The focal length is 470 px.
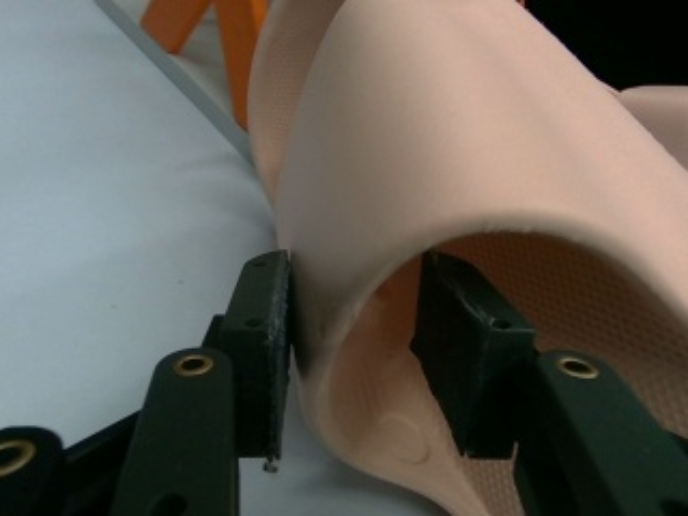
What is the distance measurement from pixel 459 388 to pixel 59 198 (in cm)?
16.6

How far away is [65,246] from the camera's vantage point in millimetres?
159

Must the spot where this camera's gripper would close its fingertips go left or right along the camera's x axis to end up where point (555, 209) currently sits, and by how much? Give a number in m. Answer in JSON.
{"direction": "right", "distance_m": 0.031}

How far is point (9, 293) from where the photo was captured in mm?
140

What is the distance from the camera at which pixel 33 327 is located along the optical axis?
135 mm

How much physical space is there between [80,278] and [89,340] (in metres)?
0.026

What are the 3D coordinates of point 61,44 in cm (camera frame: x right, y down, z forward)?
(-16.0, -12.2, 25.3)

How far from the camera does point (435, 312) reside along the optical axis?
93mm

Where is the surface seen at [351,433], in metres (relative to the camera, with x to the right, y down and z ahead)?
(0.001, 0.038, 0.100)

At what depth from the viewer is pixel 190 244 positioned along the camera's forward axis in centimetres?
17.9

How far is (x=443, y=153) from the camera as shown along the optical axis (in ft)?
0.271

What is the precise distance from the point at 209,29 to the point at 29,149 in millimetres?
164

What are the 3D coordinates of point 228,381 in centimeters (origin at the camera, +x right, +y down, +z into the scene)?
(-1.6, 1.7, 6.4)

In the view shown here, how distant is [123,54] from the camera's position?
26.5 centimetres

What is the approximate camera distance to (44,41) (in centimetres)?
24.9

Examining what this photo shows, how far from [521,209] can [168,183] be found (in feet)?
0.538

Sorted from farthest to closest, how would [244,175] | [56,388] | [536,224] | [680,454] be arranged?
[244,175] → [56,388] → [536,224] → [680,454]

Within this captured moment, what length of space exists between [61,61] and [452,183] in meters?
0.253

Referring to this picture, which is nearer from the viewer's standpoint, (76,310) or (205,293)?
(76,310)

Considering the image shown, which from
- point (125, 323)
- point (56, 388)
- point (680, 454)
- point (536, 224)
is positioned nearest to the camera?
point (680, 454)

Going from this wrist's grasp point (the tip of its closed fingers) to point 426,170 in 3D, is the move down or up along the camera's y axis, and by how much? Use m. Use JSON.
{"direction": "up", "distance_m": 0.023}

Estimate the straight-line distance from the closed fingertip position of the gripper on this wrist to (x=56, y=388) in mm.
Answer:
88

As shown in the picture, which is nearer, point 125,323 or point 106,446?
point 106,446

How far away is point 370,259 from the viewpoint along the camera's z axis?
0.082 metres

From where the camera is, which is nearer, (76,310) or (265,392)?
(265,392)

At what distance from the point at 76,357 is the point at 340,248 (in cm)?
9.5

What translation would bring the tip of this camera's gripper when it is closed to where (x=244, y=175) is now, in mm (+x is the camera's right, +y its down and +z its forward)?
(-50, -47, 106)
